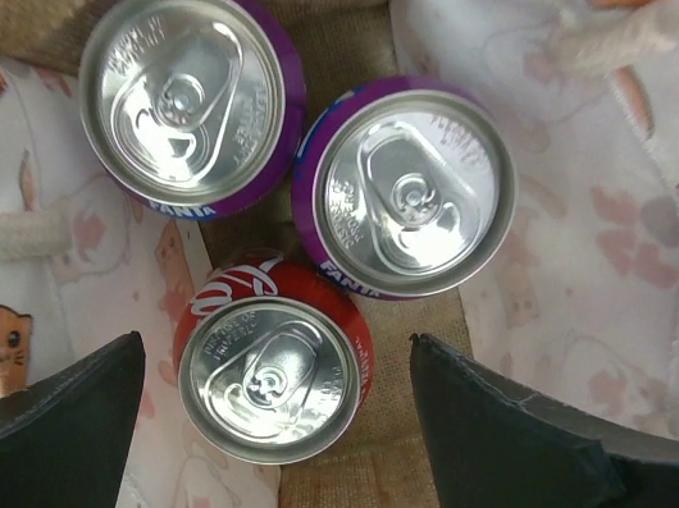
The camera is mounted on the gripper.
**How distant is the red can at 274,343 from the silver-topped can at 192,81? Give it in mm. Leave out the unit.**
74

**the red can at 274,343, width
Give it in mm. Leave out the unit.**
61

